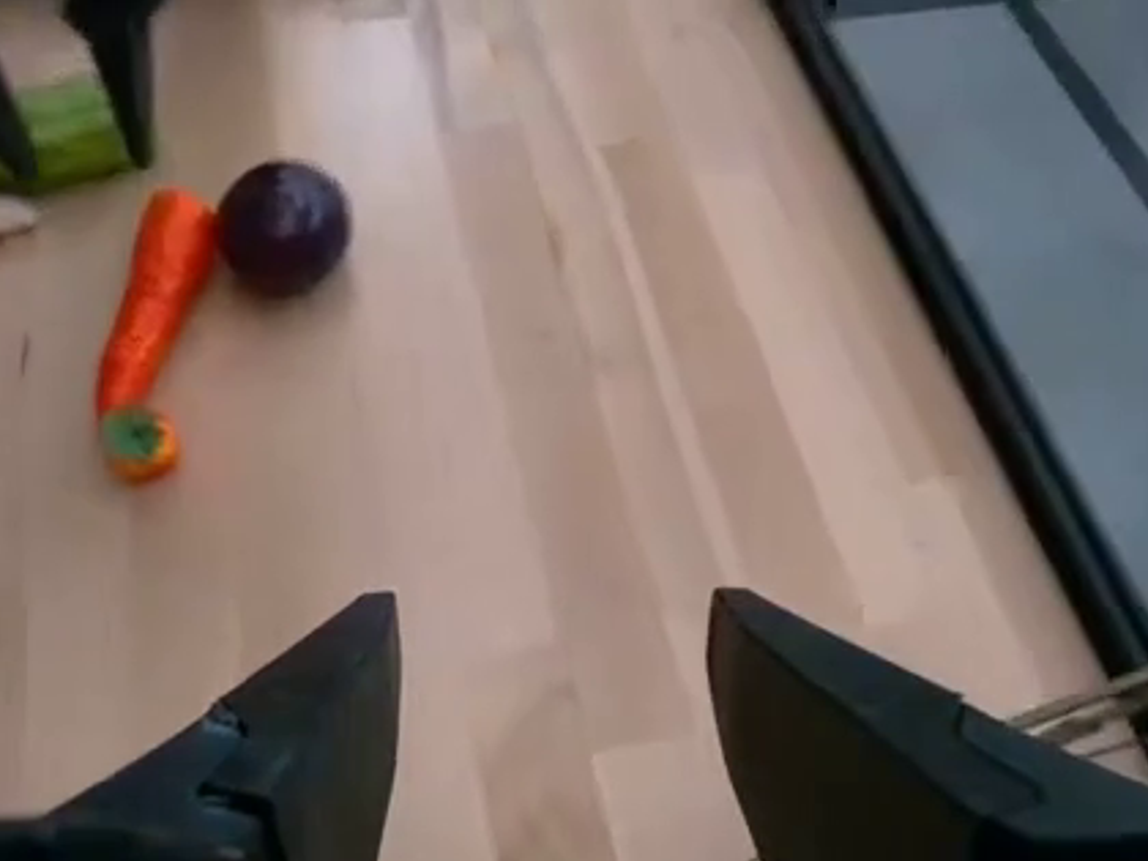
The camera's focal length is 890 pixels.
Can you estimate how wide the round purple eggplant actually is (centimetres)? No need to be exact. Say it as you would aloud.
=> Seven centimetres
